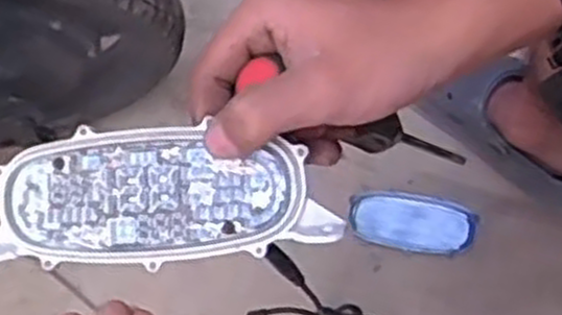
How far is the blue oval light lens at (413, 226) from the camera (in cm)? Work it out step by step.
Edges: (349, 212), (475, 233)
Real size ≈ 13.0 cm
Apparent size = √((475 - 349)² + (233 - 212)²) = 128 px
Focal length ≈ 830 px
Depth = focal length × real size / apparent size = 830 × 13.0 / 128 = 84.3 cm
